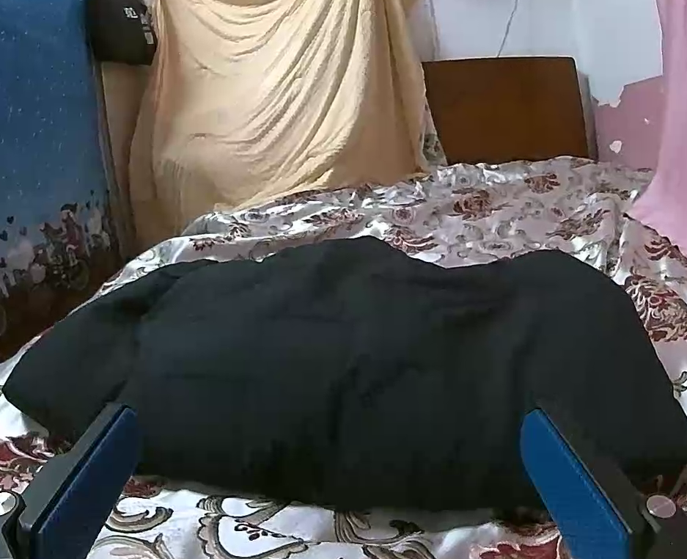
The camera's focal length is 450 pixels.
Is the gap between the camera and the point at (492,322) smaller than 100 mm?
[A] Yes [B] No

B

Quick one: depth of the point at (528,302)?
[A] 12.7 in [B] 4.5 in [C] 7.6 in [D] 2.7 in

A

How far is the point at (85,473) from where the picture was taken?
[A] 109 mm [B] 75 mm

B

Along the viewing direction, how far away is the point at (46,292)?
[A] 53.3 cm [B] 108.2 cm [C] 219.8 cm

B

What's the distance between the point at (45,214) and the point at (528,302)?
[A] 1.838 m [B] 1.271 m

B

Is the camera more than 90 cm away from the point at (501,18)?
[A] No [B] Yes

B

